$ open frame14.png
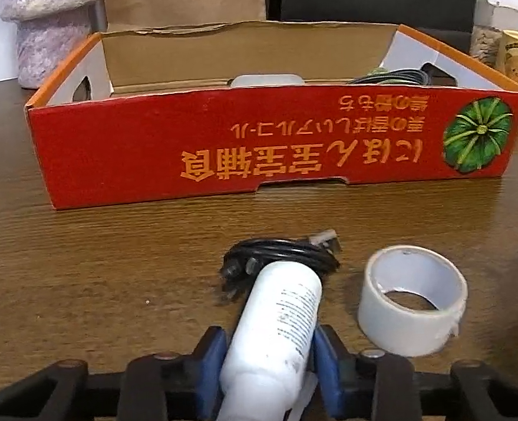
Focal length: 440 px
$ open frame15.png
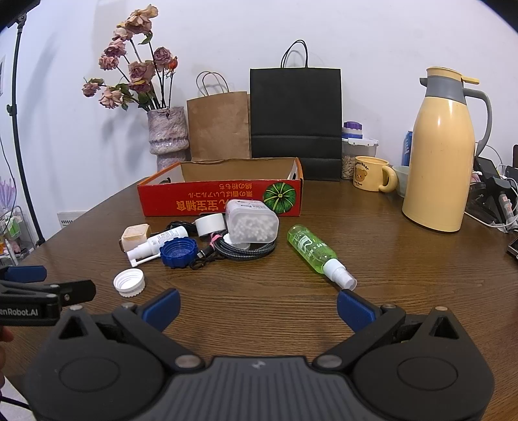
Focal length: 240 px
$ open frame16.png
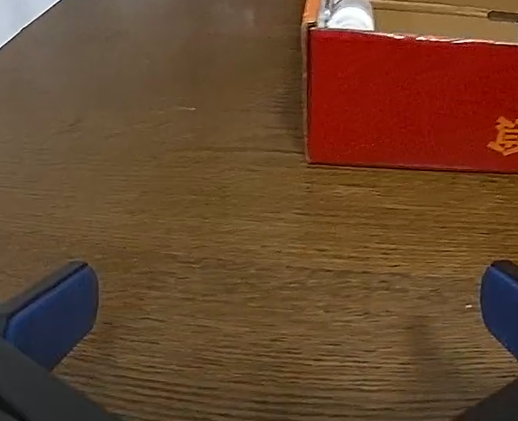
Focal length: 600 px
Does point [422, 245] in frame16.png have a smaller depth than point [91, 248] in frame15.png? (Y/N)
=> Y
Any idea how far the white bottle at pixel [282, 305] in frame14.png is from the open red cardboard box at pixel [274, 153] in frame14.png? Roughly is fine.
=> About 129 millimeters
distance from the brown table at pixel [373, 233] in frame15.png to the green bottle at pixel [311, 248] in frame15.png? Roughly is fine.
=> About 151 millimeters
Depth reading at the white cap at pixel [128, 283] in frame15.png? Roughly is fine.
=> About 256 millimeters
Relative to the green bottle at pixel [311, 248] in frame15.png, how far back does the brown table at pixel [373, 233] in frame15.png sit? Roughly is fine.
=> About 82 millimeters
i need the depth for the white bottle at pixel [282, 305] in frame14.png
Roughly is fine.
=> About 151 millimeters
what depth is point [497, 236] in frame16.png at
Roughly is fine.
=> About 243 millimeters
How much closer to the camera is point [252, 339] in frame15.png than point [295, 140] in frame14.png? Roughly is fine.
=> 53 millimeters
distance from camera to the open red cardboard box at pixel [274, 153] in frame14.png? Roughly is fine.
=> About 261 millimeters
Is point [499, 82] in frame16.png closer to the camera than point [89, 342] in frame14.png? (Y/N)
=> N
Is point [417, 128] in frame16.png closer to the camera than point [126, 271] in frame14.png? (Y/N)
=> N
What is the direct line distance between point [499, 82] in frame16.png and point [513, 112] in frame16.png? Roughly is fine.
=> About 18 millimeters
